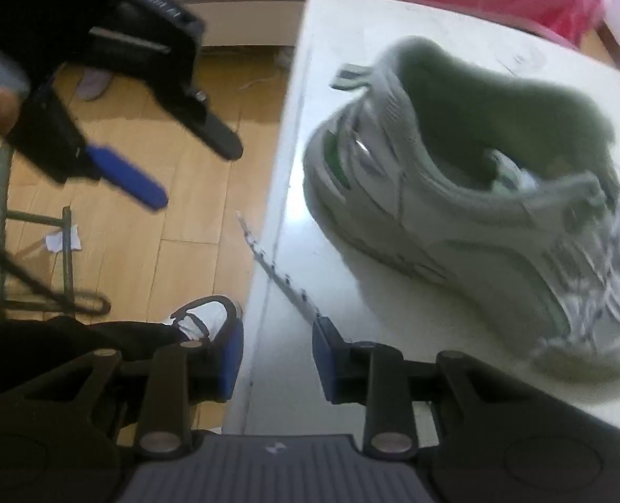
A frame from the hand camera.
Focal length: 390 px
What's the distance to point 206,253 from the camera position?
Its depth is about 83.1 cm.
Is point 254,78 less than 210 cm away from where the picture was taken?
Yep
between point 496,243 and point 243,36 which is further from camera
Point 243,36 sits farther back.
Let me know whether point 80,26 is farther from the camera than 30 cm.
Nope
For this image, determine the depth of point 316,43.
Roughly 29.4 cm from the viewpoint.
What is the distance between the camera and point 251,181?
I'd estimate 88.6 cm.
